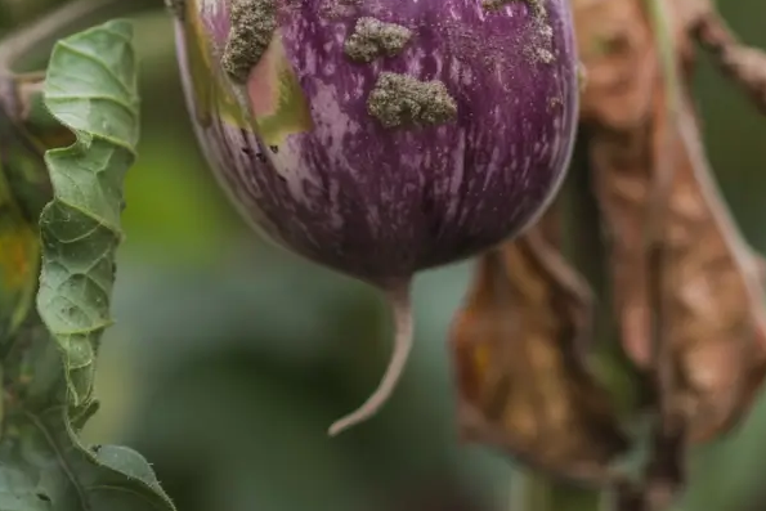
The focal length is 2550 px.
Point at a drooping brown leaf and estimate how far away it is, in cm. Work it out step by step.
Position in the image: (533, 362)
Edges: (506, 246), (559, 475)
Size in pixels = sqrt((559 - 506)^2 + (475 - 246)^2) = 235 px
Real size: about 4.6 cm
Distance = focal length * real size / size in pixels = 2550 * 4.6 / 235 = 49.9 cm
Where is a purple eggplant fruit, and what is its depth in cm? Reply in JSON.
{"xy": [373, 34], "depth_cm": 40.6}
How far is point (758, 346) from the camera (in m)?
0.504
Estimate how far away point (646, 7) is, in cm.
50.1
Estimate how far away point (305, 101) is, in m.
0.412
